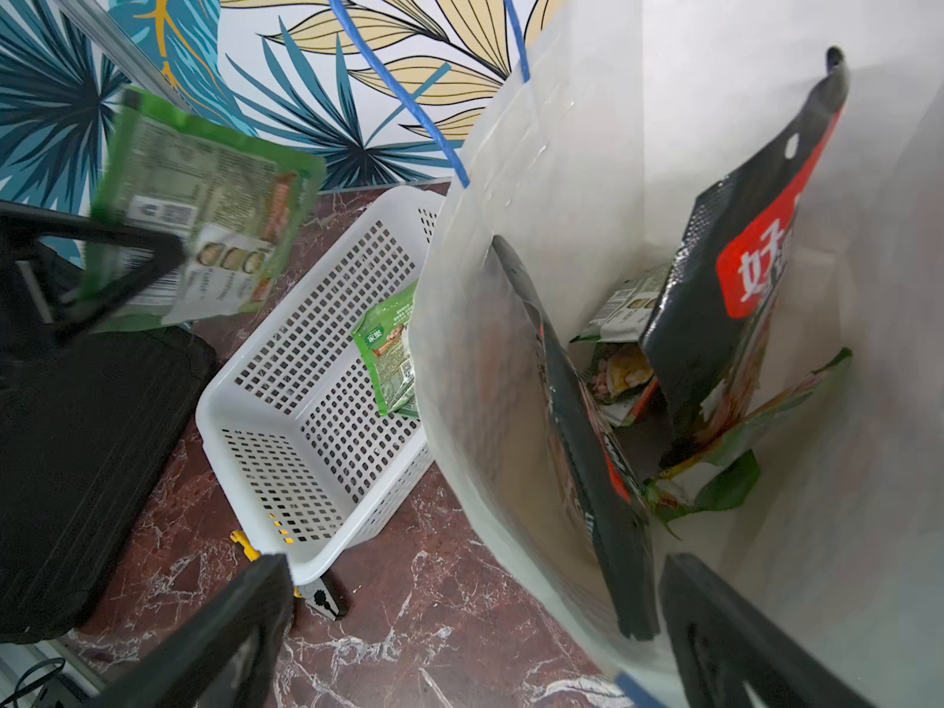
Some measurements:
Prompt: Tell me the sideways distance I'd have to cover to line up with the green packet @ <197, 180>. Give it in m.
Response: Left 0.160 meters.

Prompt: The bag @ <881, 544> — left of the gripper or not? Yes or no?
Response: No.

Prompt: gripper to the basket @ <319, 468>: go left or go right?
Response: Left.

Prompt: Fingertips to the dark packet @ <602, 492>, what's the distance, in m?
Response: 0.061 meters.

Prompt: The basket — how far ahead of the fingertips along the approach axis, in m?
Response: 0.295 meters.

